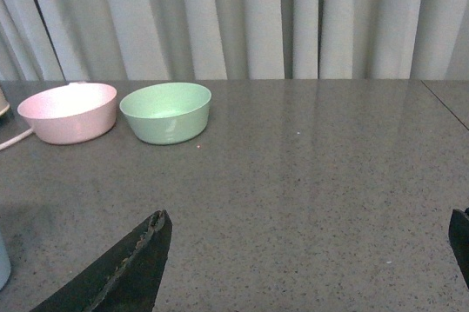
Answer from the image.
You're looking through the wrist camera. How would you move to aim straight at the blue cup @ (0,257)? No need to be exact. Answer in a sentence.
Answer:
Move the gripper 22 cm to the left and 14 cm down.
How far forward of the tool tip is the blue cup @ (0,257), along the tool axis? No need to be exact. Tell me briefly.
Answer:
Close to 11 cm.
